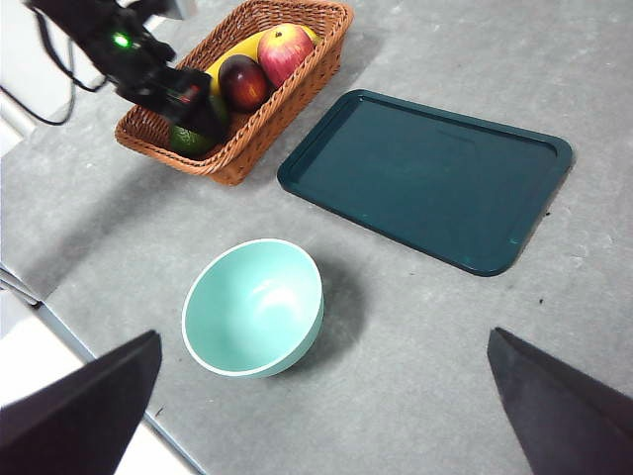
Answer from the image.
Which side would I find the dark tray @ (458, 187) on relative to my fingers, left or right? right
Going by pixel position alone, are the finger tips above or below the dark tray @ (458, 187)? below
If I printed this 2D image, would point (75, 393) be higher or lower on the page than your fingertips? lower
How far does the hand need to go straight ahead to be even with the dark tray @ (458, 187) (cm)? 31.5 cm
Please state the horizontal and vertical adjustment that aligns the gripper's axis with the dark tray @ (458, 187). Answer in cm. right: 12.9 cm; down: 4.0 cm
